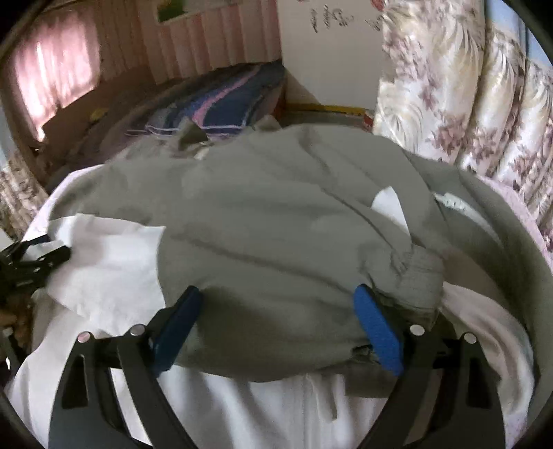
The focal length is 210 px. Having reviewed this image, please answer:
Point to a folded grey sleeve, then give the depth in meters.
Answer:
[277, 249], 0.128 meters

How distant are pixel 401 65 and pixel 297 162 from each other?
230mm

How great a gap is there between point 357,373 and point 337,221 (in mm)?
92

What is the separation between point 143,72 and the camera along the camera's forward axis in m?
2.149

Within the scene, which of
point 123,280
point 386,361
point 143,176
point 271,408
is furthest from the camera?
point 143,176

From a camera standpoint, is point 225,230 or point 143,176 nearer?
point 225,230

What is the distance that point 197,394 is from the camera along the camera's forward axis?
8.2 centimetres

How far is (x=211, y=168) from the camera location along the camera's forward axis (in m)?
0.175

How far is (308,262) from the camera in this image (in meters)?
0.121

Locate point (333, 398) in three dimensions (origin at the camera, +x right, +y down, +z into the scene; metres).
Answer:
(0.031, 0.092, 0.084)

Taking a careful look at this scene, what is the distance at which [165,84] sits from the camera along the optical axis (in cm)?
215.6

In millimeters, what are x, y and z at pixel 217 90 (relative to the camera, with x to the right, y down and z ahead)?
(-432, -993, 1268)

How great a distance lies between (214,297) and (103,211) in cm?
17.4

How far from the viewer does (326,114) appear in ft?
6.619

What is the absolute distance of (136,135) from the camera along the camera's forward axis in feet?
3.554

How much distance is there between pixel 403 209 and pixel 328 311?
90 millimetres

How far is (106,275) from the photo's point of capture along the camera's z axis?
12.3 centimetres

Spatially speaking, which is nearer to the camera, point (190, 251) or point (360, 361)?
point (360, 361)
